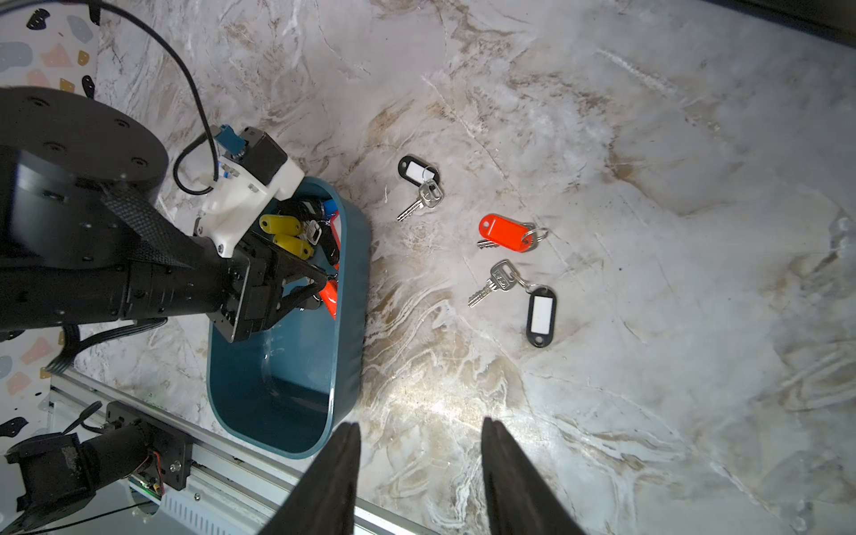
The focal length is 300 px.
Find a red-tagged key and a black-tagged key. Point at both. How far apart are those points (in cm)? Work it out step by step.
Red-tagged key: pixel (497, 229), depth ~ 27.4 cm
Black-tagged key: pixel (542, 296), depth ~ 25.9 cm
Gap in the image plane ~ 6.5 cm
Depth gap = 27.4 - 25.9 = 1.5 cm
Straight-line distance = sqrt(gap in the image plane**2 + depth gap**2) = sqrt(6.5**2 + 1.5**2) = 6.7 cm
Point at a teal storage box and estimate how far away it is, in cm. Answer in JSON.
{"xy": [283, 380], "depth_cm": 36.1}
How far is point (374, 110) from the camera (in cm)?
32.8
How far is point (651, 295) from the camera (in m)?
0.233
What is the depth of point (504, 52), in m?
0.279
